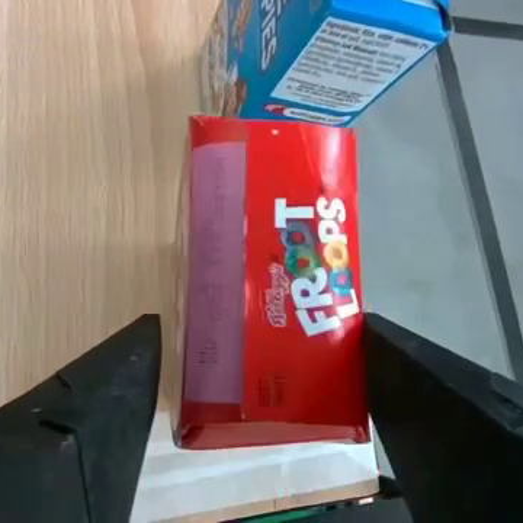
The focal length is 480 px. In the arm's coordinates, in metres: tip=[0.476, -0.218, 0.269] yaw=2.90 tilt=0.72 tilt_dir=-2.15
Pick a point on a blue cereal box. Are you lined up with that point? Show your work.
Blue cereal box: at (304, 57)
Going straight down, the gripper lands at: (269, 341)
Gap right in the image: about 0.015 m
Gap up in the image: about 0.086 m
Image right, in the arm's axes = (cos(yaw), sin(yaw)) = (cos(2.90), sin(2.90)) = (-0.971, 0.239)
Image up, in the arm's axes = (-sin(yaw), cos(yaw)) = (-0.239, -0.971)
Move = gap right * image right + gap up * image up = 0.015 * (-0.971, 0.239) + 0.086 * (-0.239, -0.971) = (-0.035, -0.080) m
New position = tip + move = (0.476, -0.218) + (-0.035, -0.080) = (0.441, -0.298) m
Length of the move = sqrt((-0.035)^2 + (-0.080)^2) = 0.087 m
Lined up (within 0.02 m)? 0.087 >= 0.02, so no
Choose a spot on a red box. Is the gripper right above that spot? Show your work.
Red box: at (268, 246)
Going straight down, the gripper lands at: (269, 341)
Gap right in the image: about -0.006 m
Gap up in the image: about 0.018 m
Image right, in the arm's axes = (cos(yaw), sin(yaw)) = (cos(2.90), sin(2.90)) = (-0.971, 0.239)
Image up, in the arm's axes = (-sin(yaw), cos(yaw)) = (-0.239, -0.971)
Move = gap right * image right + gap up * image up = -0.006 * (-0.971, 0.239) + 0.018 * (-0.239, -0.971) = (0.002, -0.019) m
New position = tip + move = (0.476, -0.218) + (0.002, -0.019) = (0.478, -0.237) m
Length of the move = sqrt(0.002^2 + (-0.019)^2) = 0.019 m
Lined up (within 0.02 m)? 0.019 < 0.02, so yes
